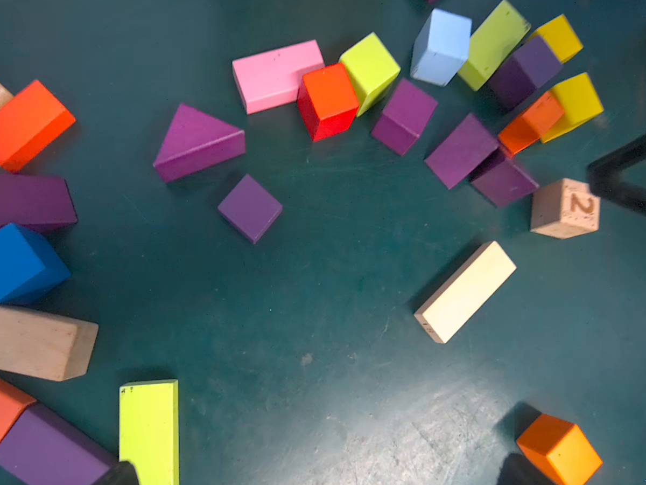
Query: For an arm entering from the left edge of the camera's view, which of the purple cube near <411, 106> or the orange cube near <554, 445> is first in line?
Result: the purple cube
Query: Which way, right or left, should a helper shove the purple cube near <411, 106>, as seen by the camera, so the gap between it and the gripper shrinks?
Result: left
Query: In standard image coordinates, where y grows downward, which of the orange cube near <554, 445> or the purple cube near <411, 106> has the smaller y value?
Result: the purple cube
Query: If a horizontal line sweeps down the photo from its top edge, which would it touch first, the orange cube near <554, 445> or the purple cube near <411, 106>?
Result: the purple cube
